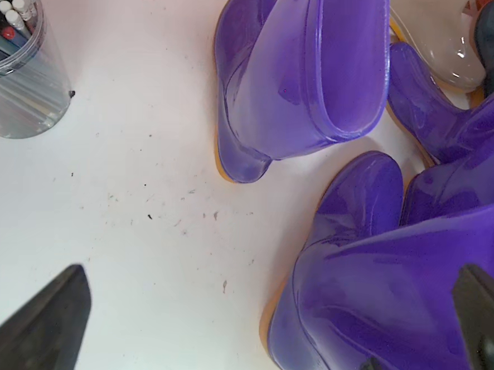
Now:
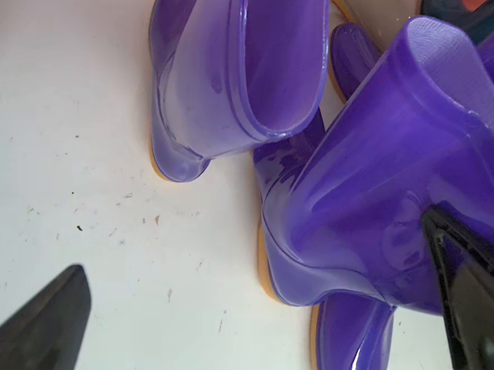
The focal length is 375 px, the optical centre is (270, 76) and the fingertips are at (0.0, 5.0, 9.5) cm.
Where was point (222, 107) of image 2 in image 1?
[296, 111]
